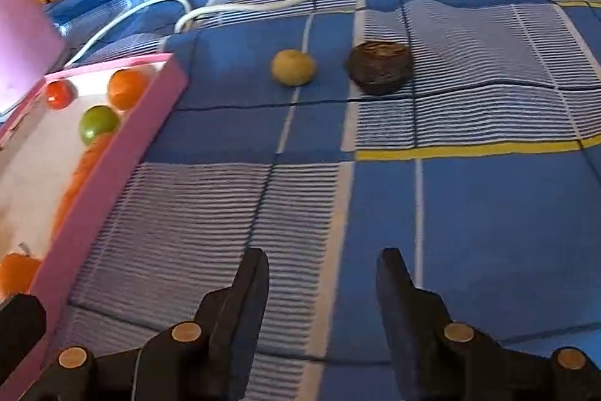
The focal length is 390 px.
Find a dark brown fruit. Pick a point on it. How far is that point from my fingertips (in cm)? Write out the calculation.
Where the fingertips would meet: at (324, 261), depth ≈ 12.9 cm
Dark brown fruit: at (380, 66), depth ≈ 22.9 cm
Forward = object depth - fingertip depth = 22.9 - 12.9 = 10.0 cm
Right of the fingertips ≈ 3.5 cm
Down from the fingertips ≈ -9.0 cm
Straight-line distance = √(forward² + right² + down²) = √(10.0² + 3.5² + (-9.0)²) = 13.9 cm
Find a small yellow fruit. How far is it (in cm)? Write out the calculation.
Location: (294, 67)
Edge pixels: (270, 67), (316, 67)
Size in pixels = 316 - 270 = 46 px
Actual size ≈ 3.0 cm
Depth = focal length × actual size / size in pixels = 390 × 3.0 / 46 = 25.4 cm
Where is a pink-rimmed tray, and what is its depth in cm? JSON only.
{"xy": [129, 151], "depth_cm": 23.0}
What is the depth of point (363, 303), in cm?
15.0
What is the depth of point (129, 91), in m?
0.267
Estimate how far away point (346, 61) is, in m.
0.266
